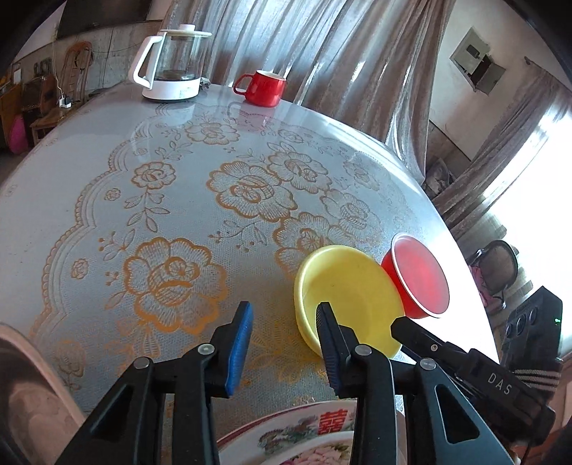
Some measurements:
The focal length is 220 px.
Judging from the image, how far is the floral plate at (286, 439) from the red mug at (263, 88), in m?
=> Straight line: 0.591 m.
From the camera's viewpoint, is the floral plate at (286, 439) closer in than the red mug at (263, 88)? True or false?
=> True.
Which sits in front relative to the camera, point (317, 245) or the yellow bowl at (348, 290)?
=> The closer one is the yellow bowl at (348, 290).
